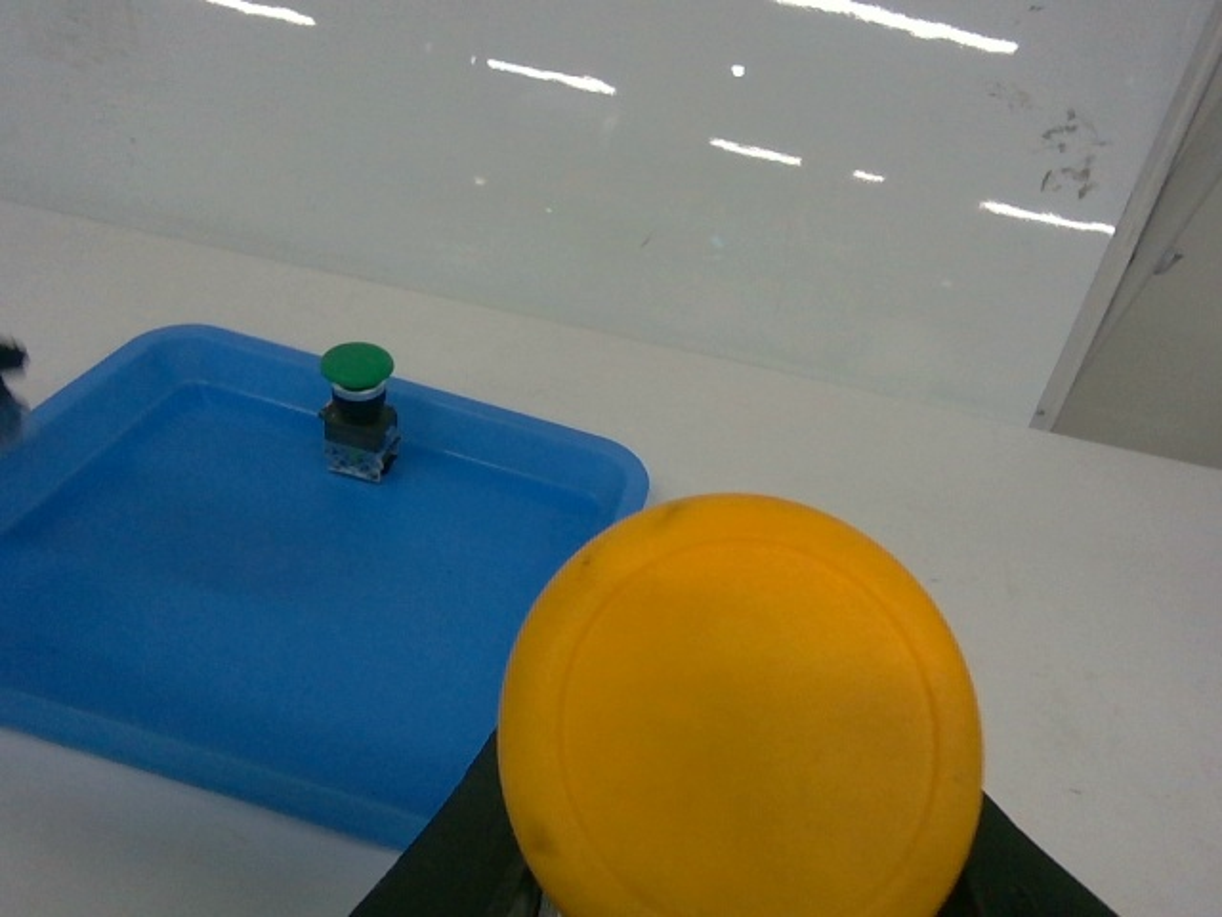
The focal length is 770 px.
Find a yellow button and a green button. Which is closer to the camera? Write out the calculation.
Yellow button: at (739, 725), depth ≈ 6.3 cm
Green button: at (358, 363), depth ≈ 39.8 cm
Compare the depths: 6.3 < 39.8
Answer: yellow button
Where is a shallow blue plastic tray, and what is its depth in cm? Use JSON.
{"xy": [235, 619], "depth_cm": 35.8}
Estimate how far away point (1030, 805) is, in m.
0.368
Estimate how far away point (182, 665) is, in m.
0.335
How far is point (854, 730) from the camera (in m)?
0.063
